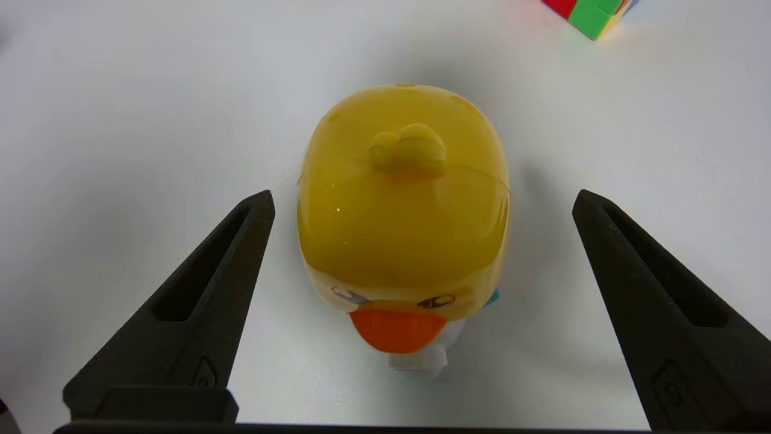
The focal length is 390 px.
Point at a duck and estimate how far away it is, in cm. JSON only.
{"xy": [403, 210], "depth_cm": 7.0}
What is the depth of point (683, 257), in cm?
17.6
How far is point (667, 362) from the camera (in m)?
0.07
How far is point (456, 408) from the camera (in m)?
0.17
